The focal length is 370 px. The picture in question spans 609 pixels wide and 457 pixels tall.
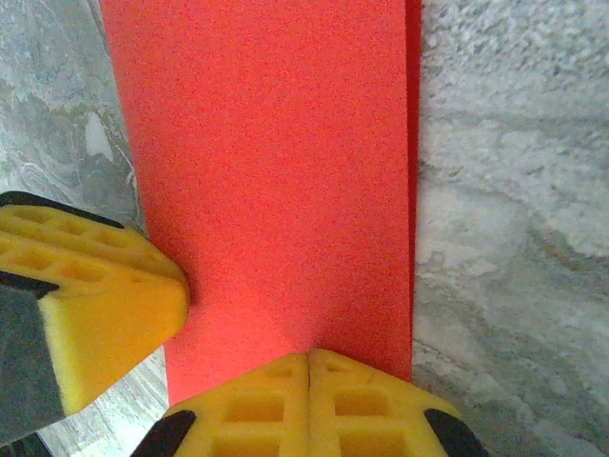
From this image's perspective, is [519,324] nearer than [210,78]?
Yes

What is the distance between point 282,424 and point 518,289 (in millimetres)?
45

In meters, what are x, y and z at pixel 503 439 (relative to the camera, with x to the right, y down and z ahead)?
(0.037, 0.039, 0.068)

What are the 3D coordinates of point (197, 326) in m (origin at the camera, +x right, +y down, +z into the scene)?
(-0.036, 0.032, 0.124)

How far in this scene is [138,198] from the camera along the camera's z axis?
13.2 centimetres

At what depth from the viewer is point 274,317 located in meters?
0.099

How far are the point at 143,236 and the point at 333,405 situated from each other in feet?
0.325

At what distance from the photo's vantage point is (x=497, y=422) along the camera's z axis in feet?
0.224

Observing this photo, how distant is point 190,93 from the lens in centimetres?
9.9

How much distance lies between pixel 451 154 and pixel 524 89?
0.014m

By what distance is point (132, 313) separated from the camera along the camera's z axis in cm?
10.2

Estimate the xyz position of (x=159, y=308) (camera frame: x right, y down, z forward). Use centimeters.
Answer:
(-4.3, 2.3, 10.8)

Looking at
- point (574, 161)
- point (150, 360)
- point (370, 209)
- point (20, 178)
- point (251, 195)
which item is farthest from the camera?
point (20, 178)

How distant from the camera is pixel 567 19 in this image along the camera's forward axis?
5.0cm

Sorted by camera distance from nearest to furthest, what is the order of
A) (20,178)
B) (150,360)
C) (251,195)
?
(251,195)
(150,360)
(20,178)

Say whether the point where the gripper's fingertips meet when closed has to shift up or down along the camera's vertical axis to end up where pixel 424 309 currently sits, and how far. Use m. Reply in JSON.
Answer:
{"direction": "up", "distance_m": 0.020}

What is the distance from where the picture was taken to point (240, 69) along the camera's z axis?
86 millimetres

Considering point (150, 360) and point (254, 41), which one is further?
point (150, 360)

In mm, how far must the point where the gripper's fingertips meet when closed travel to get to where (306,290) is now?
21

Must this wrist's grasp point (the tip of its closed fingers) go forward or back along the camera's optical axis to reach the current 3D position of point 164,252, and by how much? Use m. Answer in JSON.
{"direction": "forward", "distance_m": 0.033}

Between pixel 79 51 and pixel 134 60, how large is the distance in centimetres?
4.2

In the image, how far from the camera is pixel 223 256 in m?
0.107

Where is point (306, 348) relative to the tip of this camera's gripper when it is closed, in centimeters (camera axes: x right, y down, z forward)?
(-0.1, -0.5, 0.0)

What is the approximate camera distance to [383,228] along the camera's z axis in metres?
0.073

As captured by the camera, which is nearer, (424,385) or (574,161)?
(574,161)

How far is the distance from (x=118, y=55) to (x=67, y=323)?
8.2 centimetres

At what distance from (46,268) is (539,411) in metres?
0.113
